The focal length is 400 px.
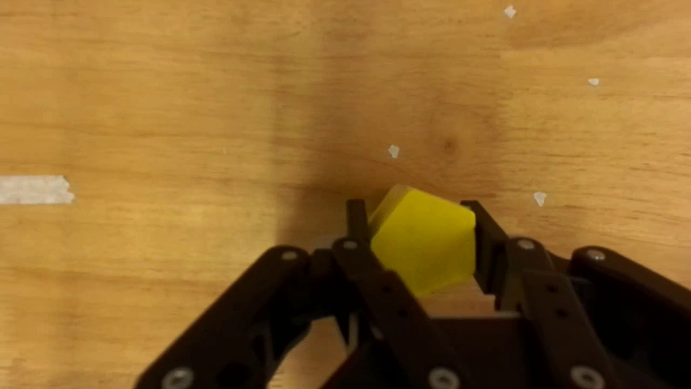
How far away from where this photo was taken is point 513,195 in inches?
7.62

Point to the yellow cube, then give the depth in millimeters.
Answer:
(432,243), 147 millimeters

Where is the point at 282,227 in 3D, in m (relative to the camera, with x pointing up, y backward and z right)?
(-0.016, -0.197, -0.033)

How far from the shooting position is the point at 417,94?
190mm

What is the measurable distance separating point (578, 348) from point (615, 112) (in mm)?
158

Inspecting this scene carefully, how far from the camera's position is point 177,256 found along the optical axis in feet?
0.668

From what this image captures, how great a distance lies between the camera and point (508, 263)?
11.8cm

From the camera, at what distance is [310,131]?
19.2cm

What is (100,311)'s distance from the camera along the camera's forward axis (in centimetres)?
20.7

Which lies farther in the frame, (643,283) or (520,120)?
(520,120)

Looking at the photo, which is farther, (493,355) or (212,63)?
(212,63)

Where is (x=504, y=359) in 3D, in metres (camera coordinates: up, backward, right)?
(-0.034, -0.082, 0.033)

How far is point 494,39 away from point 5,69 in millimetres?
237

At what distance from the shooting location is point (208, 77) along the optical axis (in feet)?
0.623

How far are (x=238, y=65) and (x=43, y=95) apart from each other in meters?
0.098

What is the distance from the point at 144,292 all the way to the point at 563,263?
19.4cm

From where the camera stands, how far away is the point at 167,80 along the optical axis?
0.627 ft

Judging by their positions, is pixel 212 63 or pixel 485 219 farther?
pixel 212 63
